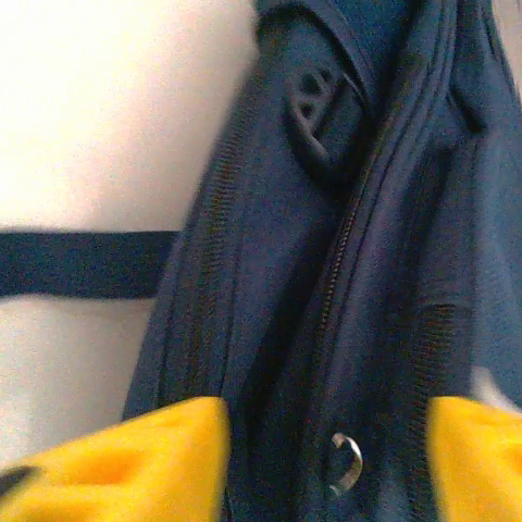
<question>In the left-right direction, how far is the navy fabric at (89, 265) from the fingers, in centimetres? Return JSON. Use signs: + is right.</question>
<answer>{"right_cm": -9.2}</answer>
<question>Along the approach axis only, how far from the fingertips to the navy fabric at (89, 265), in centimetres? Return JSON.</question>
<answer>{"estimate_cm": 7.7}</answer>
